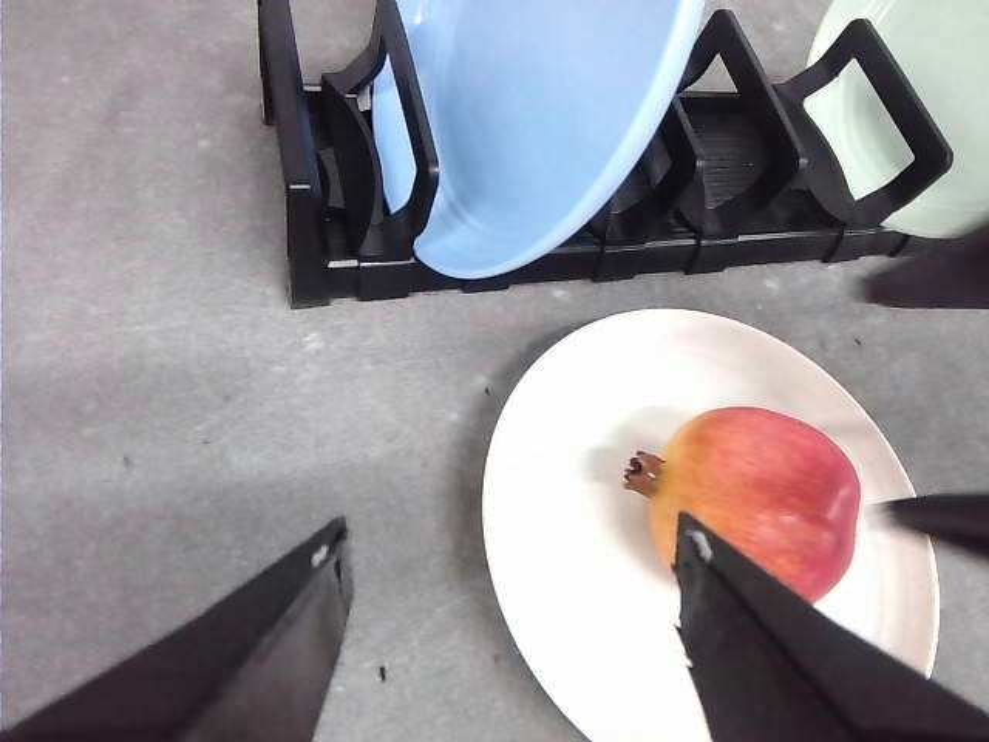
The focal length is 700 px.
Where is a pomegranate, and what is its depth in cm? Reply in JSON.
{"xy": [753, 472], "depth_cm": 25.6}
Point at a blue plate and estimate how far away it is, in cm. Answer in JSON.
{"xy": [547, 93], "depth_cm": 27.4}
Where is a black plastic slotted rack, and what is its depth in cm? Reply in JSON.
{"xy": [750, 194], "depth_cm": 35.9}
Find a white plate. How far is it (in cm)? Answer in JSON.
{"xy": [589, 599], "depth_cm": 28.6}
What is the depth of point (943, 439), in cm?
37.7
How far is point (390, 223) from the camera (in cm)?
30.7
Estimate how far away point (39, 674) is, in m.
0.23
